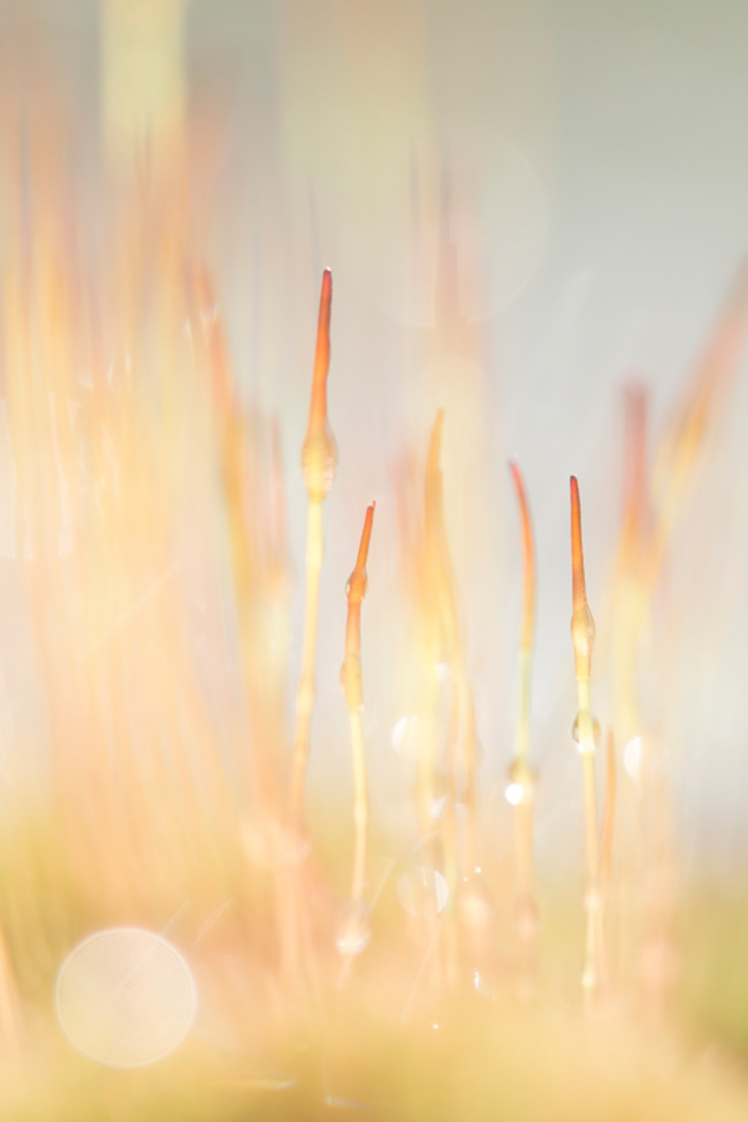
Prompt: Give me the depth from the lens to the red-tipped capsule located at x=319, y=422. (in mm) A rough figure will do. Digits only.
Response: 26

